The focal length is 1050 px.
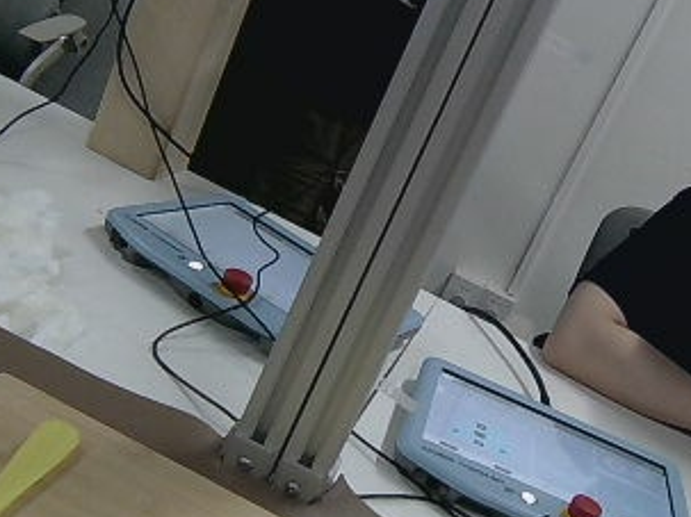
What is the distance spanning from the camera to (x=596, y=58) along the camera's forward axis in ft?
7.754

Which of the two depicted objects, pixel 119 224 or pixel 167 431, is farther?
pixel 119 224

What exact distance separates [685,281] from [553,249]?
1.254m

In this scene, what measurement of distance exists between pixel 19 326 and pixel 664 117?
5.968 ft

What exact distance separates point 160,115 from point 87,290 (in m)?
0.349

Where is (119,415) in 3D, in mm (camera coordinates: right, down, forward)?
(-134, 95, 653)

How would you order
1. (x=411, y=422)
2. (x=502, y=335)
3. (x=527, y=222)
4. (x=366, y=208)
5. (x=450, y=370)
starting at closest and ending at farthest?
1. (x=366, y=208)
2. (x=411, y=422)
3. (x=450, y=370)
4. (x=502, y=335)
5. (x=527, y=222)

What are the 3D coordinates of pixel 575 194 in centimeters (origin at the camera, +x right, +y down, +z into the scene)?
(54.4, -15.2, 245.8)

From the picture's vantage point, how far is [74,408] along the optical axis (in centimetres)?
61.9

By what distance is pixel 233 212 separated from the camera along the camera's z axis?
1.246m

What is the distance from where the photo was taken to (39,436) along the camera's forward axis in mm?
579

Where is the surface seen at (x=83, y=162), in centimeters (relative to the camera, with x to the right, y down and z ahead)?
(-30.1, -11.1, 128.1)

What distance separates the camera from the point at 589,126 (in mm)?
2407

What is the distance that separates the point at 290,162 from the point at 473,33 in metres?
1.082

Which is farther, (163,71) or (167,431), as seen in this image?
(163,71)

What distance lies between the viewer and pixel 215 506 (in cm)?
58.8

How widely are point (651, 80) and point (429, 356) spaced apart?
1486mm

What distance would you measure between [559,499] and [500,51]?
1.703 feet

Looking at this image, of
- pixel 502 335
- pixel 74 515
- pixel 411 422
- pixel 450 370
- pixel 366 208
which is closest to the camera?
pixel 74 515

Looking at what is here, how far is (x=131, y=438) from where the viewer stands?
633 millimetres

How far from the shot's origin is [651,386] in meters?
1.227

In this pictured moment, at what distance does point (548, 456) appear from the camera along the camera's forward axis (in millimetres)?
1000
